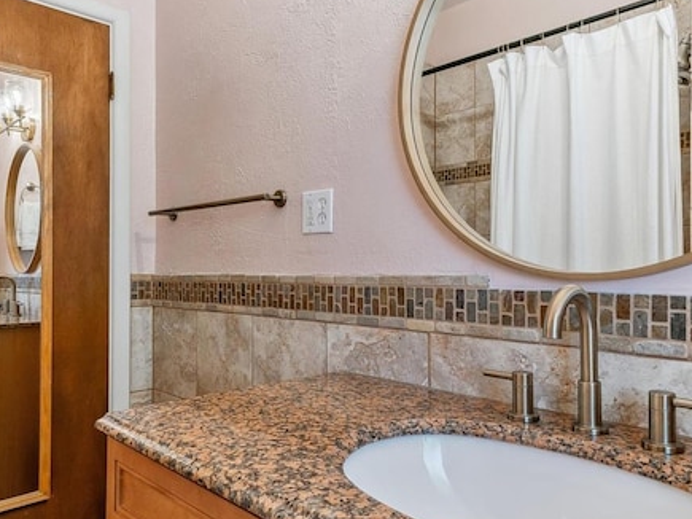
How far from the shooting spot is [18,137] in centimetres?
167

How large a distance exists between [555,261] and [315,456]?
21.6 inches

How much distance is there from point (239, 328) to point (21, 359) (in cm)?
68

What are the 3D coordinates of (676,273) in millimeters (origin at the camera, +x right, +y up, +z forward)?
(506, -21, 849)

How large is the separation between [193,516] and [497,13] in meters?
1.04

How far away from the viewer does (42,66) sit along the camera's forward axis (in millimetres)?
1711

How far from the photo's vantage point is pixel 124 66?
193 centimetres

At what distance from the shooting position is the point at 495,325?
1.05 m

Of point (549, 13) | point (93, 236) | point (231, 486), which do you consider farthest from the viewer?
point (93, 236)

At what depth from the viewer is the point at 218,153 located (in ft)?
5.77

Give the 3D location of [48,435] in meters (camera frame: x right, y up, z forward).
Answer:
(-0.93, -0.55, 1.69)

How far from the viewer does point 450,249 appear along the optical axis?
44.6 inches

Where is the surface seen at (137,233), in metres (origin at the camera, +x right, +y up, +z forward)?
(-0.75, 0.09, 1.97)

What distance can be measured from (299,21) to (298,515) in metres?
1.31

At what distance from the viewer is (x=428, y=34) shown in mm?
1182

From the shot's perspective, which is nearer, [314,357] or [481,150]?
[481,150]

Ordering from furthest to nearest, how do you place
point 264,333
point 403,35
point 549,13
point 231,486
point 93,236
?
1. point 93,236
2. point 264,333
3. point 403,35
4. point 549,13
5. point 231,486

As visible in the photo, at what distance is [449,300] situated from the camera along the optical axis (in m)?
1.13

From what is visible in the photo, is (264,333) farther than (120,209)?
No

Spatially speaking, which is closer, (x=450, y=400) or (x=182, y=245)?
(x=450, y=400)

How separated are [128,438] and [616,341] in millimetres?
795

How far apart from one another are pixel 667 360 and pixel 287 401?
25.0 inches

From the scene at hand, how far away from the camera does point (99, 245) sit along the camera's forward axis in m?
1.83
